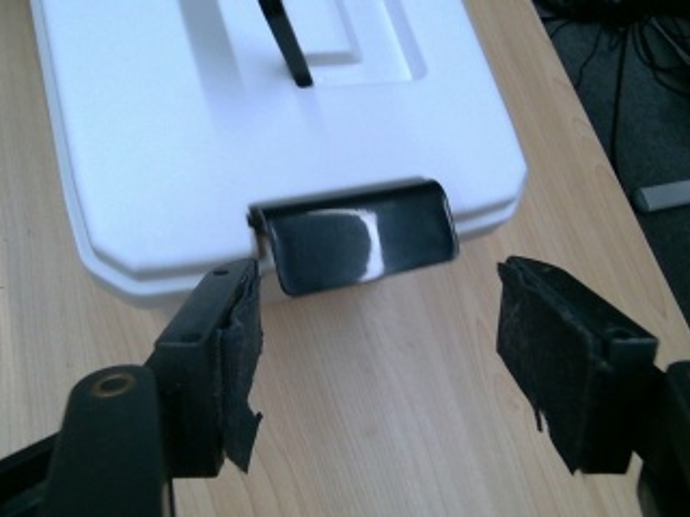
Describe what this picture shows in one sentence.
A white plastic container with a glossy black latch sits on a light wooden table, with two black gripper fingers in the foreground.

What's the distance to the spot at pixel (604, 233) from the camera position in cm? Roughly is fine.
39

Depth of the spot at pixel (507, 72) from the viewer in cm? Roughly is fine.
41

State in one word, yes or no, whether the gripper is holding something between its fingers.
No

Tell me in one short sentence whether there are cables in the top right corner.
Yes, there are dark cables in the top right corner.

